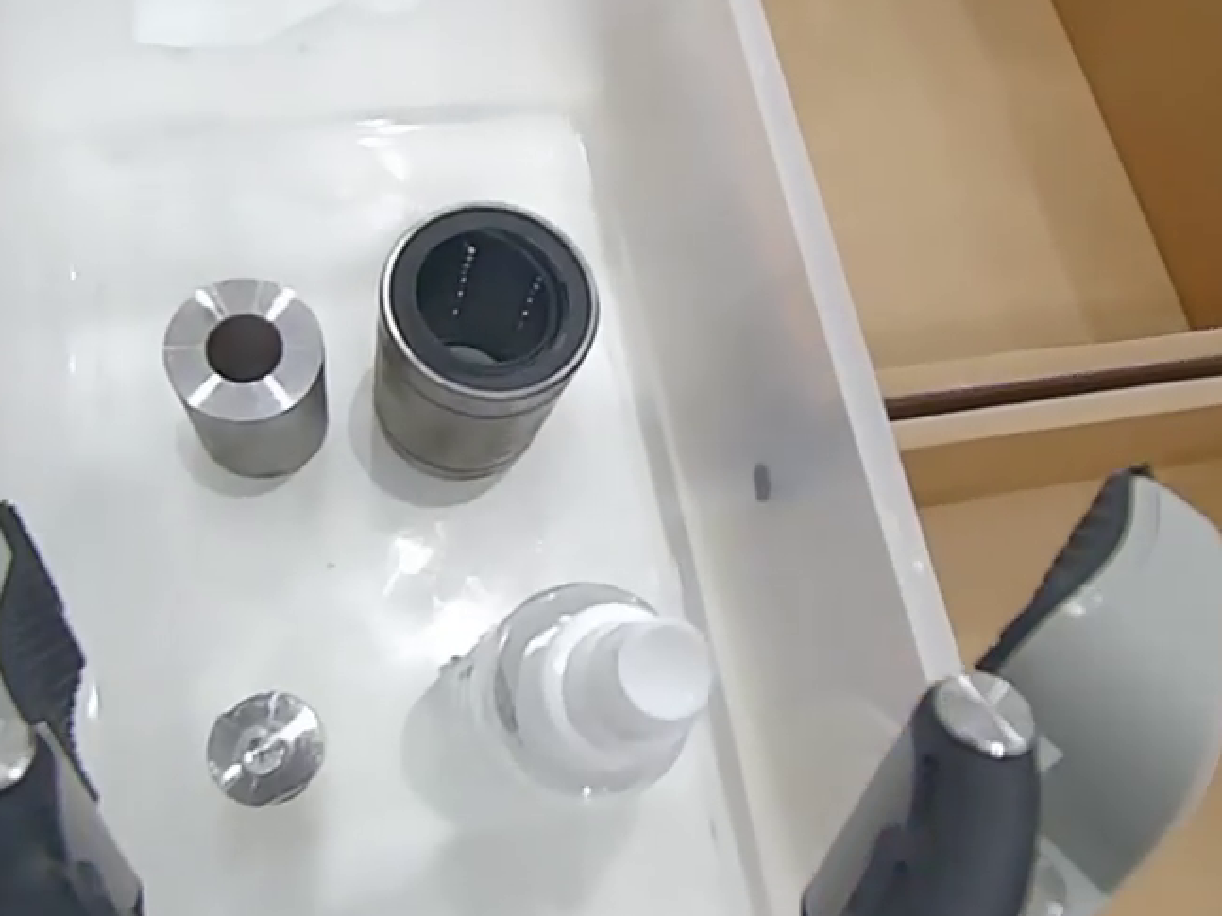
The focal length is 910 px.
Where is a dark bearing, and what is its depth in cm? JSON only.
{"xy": [482, 314], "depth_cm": 24.4}
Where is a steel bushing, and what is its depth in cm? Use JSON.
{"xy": [246, 378], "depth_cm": 23.0}
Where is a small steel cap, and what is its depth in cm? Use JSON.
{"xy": [263, 746], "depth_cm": 20.1}
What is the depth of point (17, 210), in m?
0.272
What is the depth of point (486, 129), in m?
0.307
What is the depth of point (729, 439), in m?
0.244
